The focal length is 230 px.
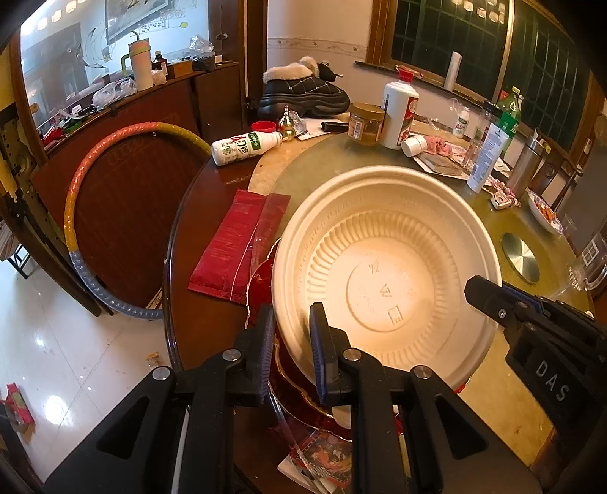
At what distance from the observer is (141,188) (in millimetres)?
854

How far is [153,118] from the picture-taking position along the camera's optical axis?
31.62 inches

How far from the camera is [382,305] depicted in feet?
0.498

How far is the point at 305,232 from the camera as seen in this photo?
0.422 ft

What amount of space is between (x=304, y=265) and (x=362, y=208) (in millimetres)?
56

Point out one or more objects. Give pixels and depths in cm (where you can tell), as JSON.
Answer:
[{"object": "hula hoop", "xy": [99, 213]}, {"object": "white drink bottle", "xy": [243, 146], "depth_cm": 40.5}, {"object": "red packet", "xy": [235, 247], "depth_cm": 28.4}, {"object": "cream disposable bowl", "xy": [383, 274], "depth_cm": 15.9}, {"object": "fur-trimmed boot", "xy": [304, 93], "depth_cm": 50.6}]

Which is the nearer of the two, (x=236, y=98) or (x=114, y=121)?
(x=114, y=121)

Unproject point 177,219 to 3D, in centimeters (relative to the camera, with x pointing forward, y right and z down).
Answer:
(33.7, -18.1, -4.8)

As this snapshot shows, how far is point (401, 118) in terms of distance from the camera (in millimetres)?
395

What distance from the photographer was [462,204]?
124mm

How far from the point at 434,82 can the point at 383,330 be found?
174.6cm

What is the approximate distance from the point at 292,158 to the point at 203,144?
777 millimetres

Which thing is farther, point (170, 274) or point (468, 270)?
point (170, 274)

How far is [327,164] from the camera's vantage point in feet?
1.329

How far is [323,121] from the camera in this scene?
1.744 ft

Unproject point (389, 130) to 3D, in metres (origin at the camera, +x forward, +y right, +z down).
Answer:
(0.428, 0.208, -0.256)

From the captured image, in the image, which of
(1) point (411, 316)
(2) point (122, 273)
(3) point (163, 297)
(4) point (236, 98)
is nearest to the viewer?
(1) point (411, 316)

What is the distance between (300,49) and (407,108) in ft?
4.900
